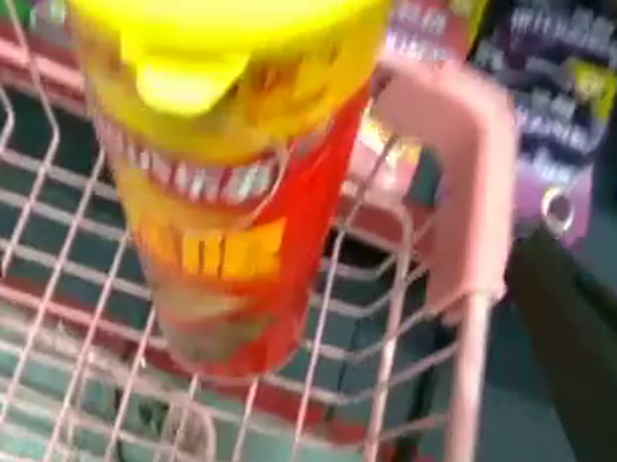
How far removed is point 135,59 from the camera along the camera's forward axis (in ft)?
0.361

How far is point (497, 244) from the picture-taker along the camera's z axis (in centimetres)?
20.8

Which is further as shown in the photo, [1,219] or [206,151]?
[1,219]

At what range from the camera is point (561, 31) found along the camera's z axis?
0.556m

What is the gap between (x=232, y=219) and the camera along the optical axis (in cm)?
15.6

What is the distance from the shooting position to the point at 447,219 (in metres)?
0.228

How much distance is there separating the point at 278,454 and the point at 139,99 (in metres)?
0.818

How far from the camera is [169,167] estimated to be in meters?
0.139

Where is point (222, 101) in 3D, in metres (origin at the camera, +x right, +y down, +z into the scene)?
(-0.016, -0.023, 0.118)

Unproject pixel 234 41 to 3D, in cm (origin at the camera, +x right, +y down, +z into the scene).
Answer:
(-1.2, -3.0, 10.6)

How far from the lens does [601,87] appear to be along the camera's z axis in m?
0.537

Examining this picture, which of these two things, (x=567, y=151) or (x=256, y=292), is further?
(x=567, y=151)

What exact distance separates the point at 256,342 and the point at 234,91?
0.137 m

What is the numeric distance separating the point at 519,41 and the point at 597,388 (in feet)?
1.602

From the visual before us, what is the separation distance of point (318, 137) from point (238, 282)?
6.0 cm

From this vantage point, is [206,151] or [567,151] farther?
[567,151]

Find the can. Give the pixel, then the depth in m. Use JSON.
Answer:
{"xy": [230, 155], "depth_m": 0.134}

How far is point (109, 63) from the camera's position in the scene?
11.7cm
